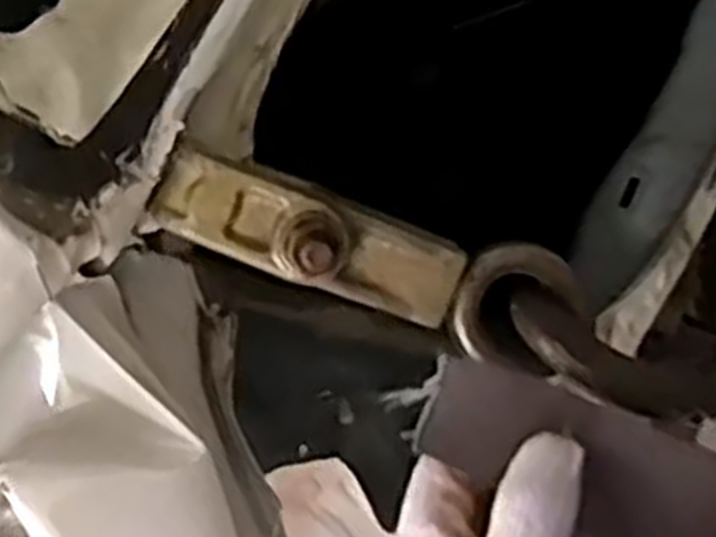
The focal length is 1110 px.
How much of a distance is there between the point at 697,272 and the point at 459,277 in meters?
0.79

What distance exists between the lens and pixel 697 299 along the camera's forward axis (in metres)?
1.24

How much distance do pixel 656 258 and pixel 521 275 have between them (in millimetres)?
377

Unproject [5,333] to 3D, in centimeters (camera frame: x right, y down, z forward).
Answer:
(-14.1, 2.6, 44.3)

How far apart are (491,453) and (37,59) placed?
0.797ft

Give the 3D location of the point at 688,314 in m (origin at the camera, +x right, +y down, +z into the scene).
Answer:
(0.355, 0.046, 1.243)

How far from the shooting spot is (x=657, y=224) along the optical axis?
0.87 metres

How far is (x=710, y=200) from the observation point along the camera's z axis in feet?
2.93

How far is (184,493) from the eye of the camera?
45.9cm

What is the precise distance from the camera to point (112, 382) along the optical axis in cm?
47.9

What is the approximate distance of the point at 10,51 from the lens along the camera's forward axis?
1.469 feet

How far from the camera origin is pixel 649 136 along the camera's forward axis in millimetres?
894

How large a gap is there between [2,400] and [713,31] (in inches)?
26.60

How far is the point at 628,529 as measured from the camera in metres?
0.43

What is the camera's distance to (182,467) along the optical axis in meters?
0.46

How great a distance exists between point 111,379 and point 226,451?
6.8cm

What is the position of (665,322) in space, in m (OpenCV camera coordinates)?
(0.331, 0.054, 1.243)

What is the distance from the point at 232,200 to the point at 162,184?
33 millimetres
